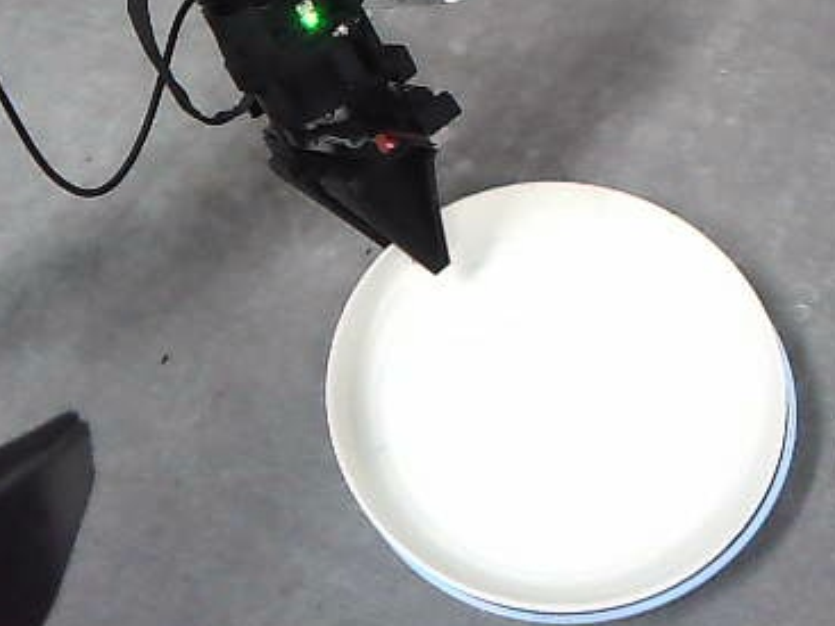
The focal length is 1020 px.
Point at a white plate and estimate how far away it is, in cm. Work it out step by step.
Position in the image: (563, 415)
Edge pixels: (381, 531), (742, 277)
Size in the image = sqrt((742 - 381)^2 + (531 - 277)^2) = 441 px
True size ≈ 20.0 cm
Depth = focal length * true size / size in the image = 1020 * 20.0 / 441 = 46.3 cm
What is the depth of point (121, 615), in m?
0.458
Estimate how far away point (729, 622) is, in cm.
41.1
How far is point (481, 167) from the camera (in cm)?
59.1
